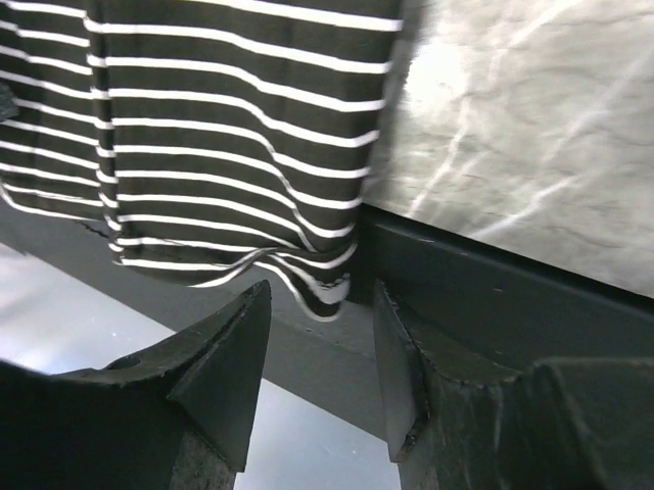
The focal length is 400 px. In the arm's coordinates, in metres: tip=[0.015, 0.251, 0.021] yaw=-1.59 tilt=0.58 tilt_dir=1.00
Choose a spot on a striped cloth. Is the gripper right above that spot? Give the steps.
Striped cloth: at (207, 127)
Spot straight below the gripper: (320, 292)
Gap right in the picture ≈ -0.041 m
Gap up in the picture ≈ 0.056 m
Picture right, in the arm's axes = (cos(yaw), sin(yaw)) = (cos(-1.59), sin(-1.59)) = (-0.019, -1.000)
Picture up, in the arm's axes = (-sin(yaw), cos(yaw)) = (1.000, -0.019)
Move = gap right · picture right + gap up · picture up = -0.041 · (-0.019, -1.000) + 0.056 · (1.000, -0.019) = (0.057, 0.040) m
Target = tip + move = (0.015, 0.251) + (0.057, 0.040) = (0.072, 0.291) m
Length of the move = √(0.057² + 0.040²) = 0.070 m
Lined up (within 0.02 m)? 0.070 ≥ 0.02, so no
